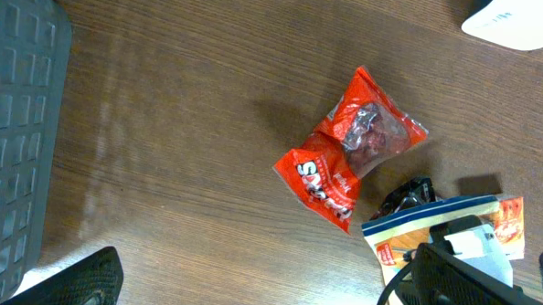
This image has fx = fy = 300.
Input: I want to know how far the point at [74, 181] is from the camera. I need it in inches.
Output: 13.5in
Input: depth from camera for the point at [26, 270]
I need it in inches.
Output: 12.7in
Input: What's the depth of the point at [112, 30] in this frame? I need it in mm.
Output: 321mm
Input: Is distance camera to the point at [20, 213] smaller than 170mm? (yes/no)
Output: no
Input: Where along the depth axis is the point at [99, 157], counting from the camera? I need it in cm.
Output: 33.9cm
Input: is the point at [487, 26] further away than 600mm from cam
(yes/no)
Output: no
